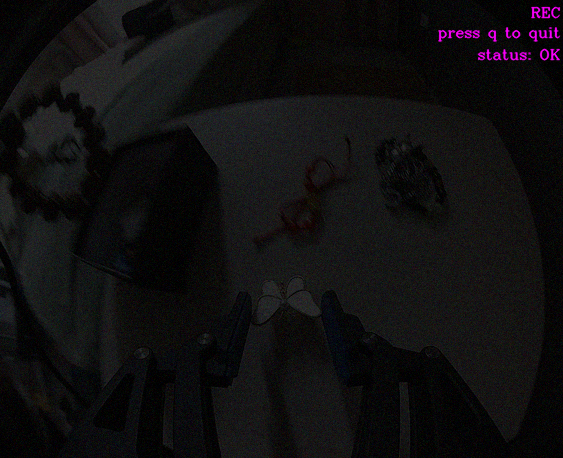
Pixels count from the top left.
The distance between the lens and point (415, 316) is 11.3 cm.
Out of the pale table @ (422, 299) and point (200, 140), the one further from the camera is point (200, 140).
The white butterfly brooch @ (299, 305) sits 11.3 cm from the camera.
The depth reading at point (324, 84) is 81.5 cm.
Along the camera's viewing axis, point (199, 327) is 13.9 cm out.
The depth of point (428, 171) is 13.6 cm.
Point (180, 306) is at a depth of 14.6 cm.
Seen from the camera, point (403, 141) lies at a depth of 14.2 cm.
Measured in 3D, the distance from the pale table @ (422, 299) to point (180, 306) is 17.0 cm.
